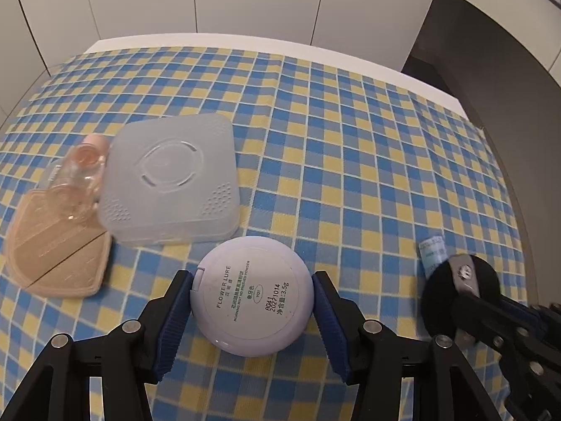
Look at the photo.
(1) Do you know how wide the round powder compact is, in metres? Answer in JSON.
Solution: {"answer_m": 0.055}
